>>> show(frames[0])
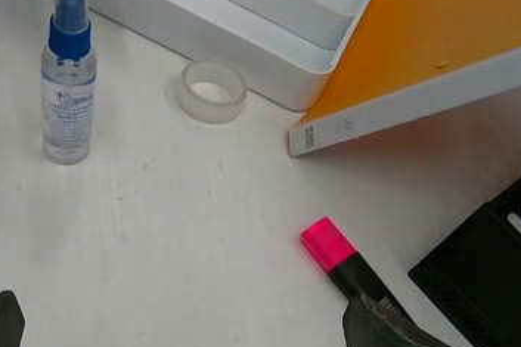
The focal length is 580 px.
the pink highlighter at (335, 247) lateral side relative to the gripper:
right
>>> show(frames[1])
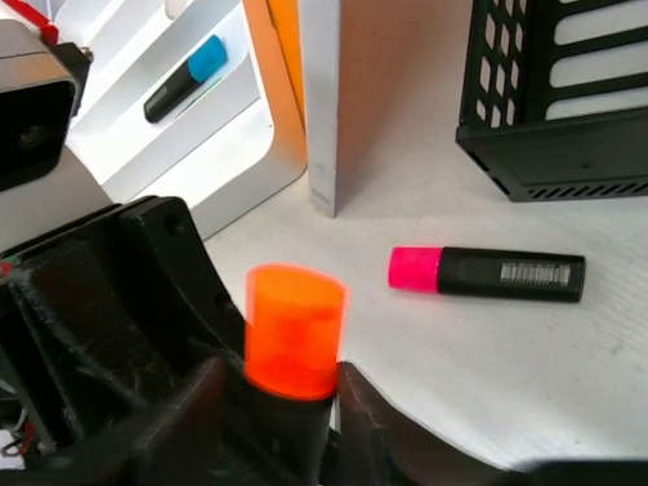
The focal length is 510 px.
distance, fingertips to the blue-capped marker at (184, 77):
38.4 centimetres
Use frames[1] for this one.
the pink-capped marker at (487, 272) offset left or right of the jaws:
10.5 centimetres right
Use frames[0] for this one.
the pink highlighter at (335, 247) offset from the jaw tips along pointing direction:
16.1 centimetres
